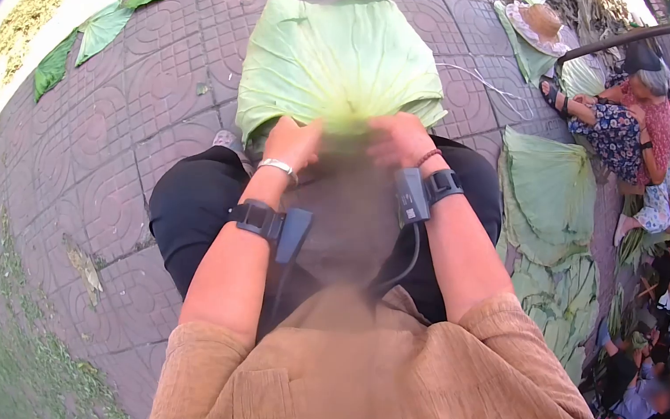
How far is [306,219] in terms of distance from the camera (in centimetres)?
32.2

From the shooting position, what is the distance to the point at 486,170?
0.363 m

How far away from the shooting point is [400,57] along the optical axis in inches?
18.41

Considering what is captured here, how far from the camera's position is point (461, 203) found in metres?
0.321

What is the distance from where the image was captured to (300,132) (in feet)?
1.162

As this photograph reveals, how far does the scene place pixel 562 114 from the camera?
874 millimetres

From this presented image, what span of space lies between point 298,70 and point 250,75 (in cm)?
9.4

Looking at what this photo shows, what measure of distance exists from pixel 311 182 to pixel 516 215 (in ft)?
2.460

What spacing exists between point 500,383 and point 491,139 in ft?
2.937

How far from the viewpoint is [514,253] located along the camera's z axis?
34.58 inches

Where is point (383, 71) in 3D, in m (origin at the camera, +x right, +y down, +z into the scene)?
(0.086, -0.256, 0.451)

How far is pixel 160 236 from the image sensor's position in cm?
29.1

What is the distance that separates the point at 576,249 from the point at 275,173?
1.334m

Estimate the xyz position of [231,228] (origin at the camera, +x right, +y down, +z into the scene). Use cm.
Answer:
(-11.8, 2.1, 29.2)

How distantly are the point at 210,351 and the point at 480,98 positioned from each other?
1.040 m

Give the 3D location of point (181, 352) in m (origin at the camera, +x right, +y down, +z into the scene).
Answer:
(-0.145, 0.129, 0.196)

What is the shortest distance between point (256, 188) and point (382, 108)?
0.253 meters

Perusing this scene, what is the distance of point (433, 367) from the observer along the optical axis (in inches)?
8.69
